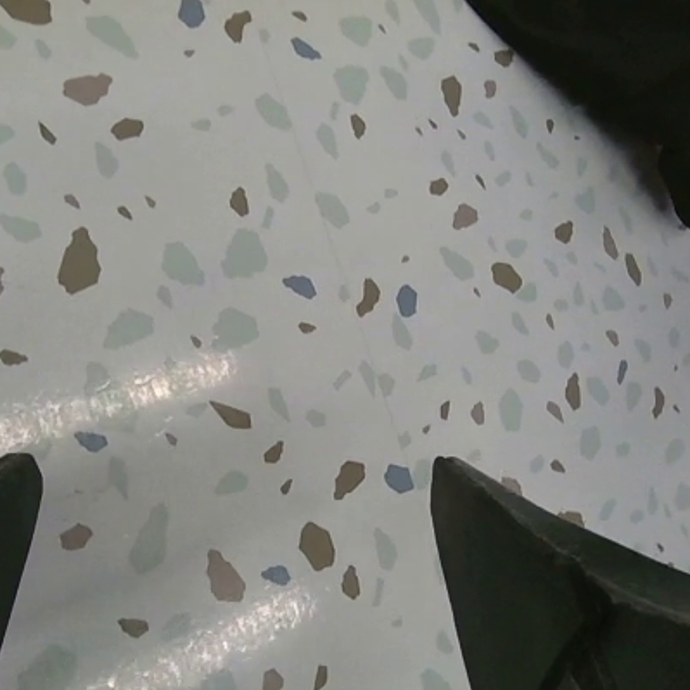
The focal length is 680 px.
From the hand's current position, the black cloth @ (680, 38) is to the right.
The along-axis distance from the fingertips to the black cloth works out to 30 cm.
